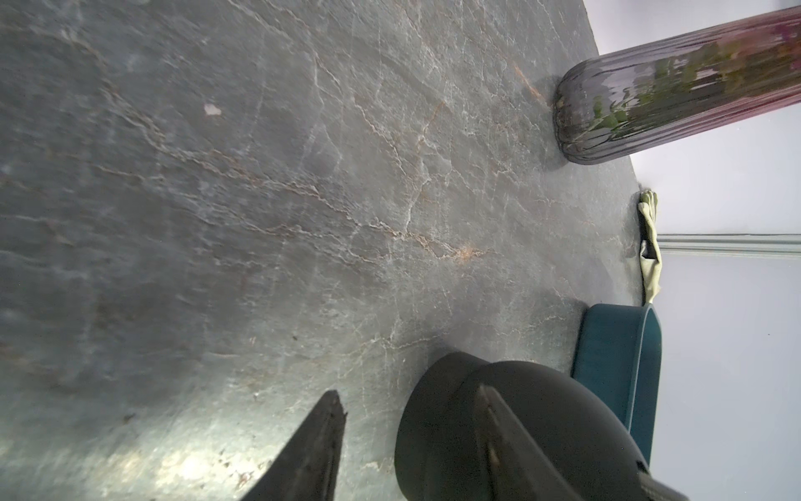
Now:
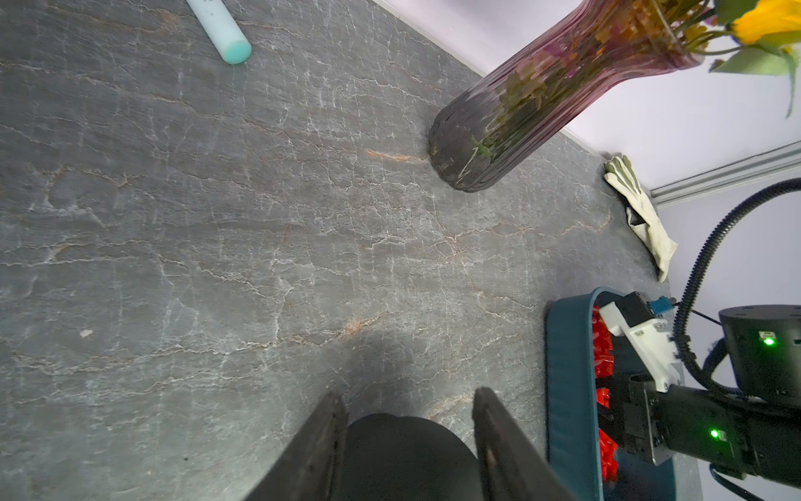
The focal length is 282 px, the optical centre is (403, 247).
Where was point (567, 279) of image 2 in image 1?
[601, 283]
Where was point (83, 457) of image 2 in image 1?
[178, 289]
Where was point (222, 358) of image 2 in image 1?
[354, 227]
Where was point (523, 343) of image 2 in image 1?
[567, 329]
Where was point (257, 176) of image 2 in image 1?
[427, 23]
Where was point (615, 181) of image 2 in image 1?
[647, 212]
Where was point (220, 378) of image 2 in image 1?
[347, 252]
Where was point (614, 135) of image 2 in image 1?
[658, 172]
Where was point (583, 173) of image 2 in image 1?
[628, 192]
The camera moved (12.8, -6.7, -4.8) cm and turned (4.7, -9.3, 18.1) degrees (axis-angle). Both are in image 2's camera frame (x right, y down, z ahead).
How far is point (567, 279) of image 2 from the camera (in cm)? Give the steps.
Match in image 1: (601, 283)
Lens distortion: small
With the camera's turn undone = (601, 283) rotated by (-4.7, 9.3, -18.1) degrees = (685, 232)
Parallax in x = 685 - 567 = 118 px
Pixels from centre = 685 - 403 = 282 px
Depth = (focal length · move right - pixels from centre · move ahead) / parallax = (282 · 12.8 - 282 · (-4.8)) / 118 = (3609.6 - (-1353.6)) / 118 = 4963.2 / 118 = 42.1 cm
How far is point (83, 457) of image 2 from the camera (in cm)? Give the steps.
Match in image 1: (178, 289)
Lens distortion: small, but non-square pixels can throw off triangulation
Depth by eye ≈ 16.2 cm
